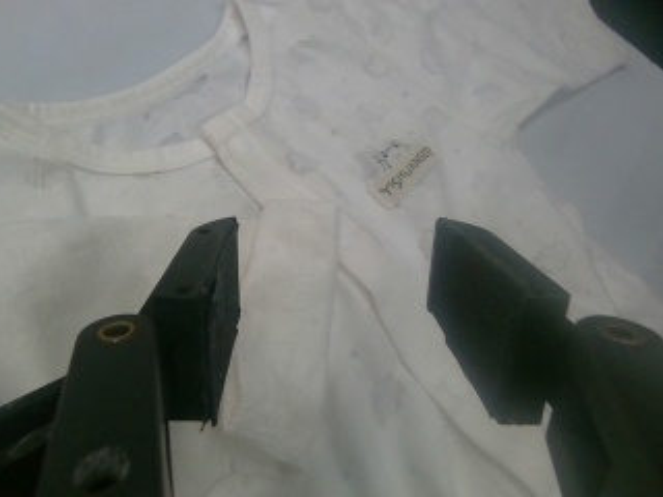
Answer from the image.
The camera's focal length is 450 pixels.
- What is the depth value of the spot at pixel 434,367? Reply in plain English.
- The estimated depth of the spot at pixel 434,367 from the camera is 7.0 inches.
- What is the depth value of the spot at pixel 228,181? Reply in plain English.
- The estimated depth of the spot at pixel 228,181 from the camera is 7.1 inches.
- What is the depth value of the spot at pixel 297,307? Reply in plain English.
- The estimated depth of the spot at pixel 297,307 from the camera is 6.5 inches.
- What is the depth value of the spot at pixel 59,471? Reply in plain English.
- The estimated depth of the spot at pixel 59,471 from the camera is 1.7 inches.
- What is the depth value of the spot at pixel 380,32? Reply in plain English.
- The estimated depth of the spot at pixel 380,32 from the camera is 9.8 inches.
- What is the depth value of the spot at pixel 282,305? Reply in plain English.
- The estimated depth of the spot at pixel 282,305 from the camera is 6.5 inches.
